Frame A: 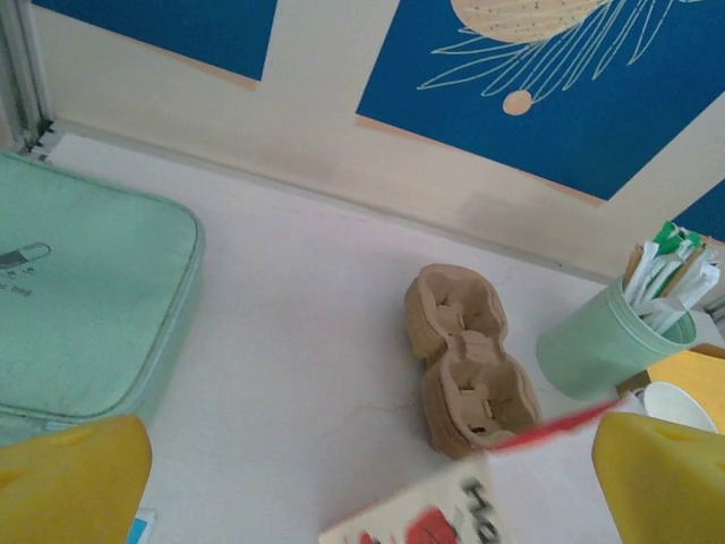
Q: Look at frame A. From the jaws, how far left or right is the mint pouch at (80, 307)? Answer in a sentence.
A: My estimate is 22.2 cm left.
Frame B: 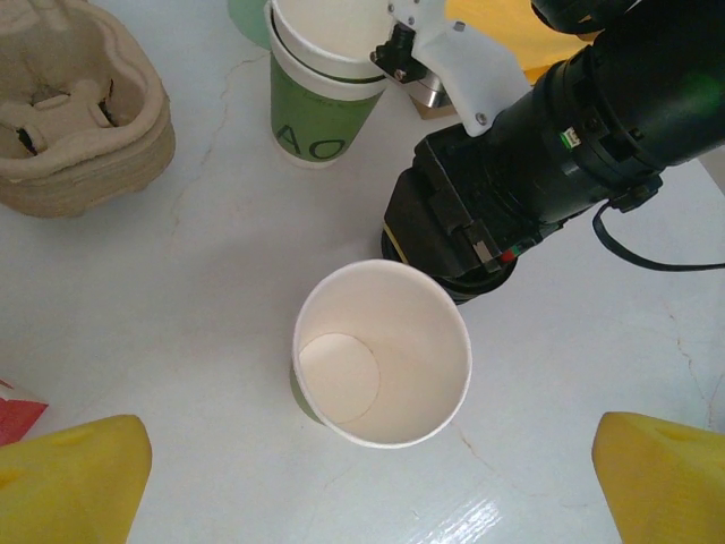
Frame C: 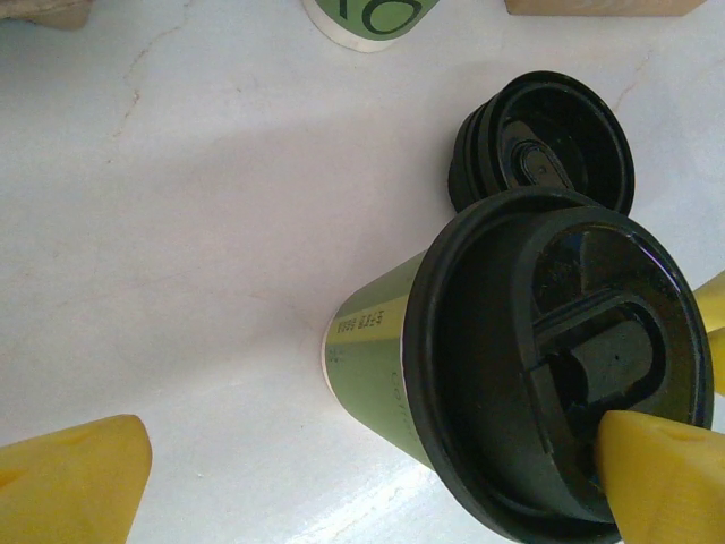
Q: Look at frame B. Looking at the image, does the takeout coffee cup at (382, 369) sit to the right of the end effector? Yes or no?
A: Yes
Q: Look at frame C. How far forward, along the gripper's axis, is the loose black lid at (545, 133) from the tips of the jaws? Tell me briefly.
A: The loose black lid at (545, 133): 17.6 cm.
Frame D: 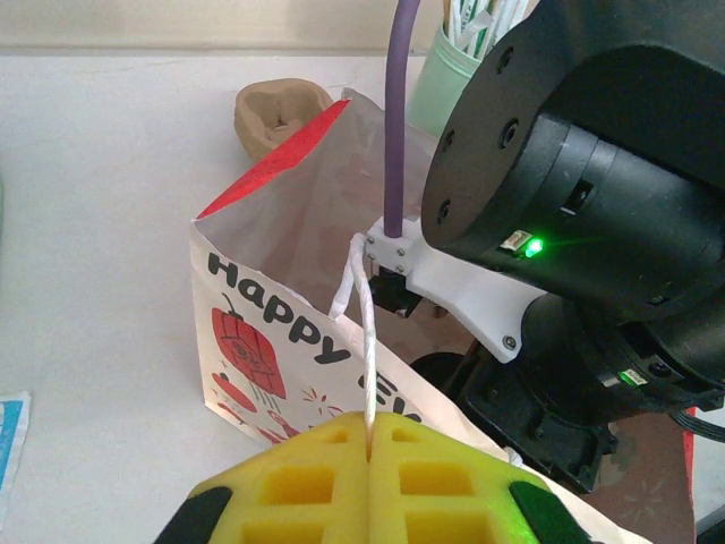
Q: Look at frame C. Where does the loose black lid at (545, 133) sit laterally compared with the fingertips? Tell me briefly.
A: 9.4 cm right.
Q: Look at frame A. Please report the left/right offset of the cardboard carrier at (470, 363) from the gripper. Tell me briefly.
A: Roughly 10.7 cm right.
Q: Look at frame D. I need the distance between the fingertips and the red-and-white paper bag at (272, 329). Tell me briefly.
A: Close to 8.8 cm.
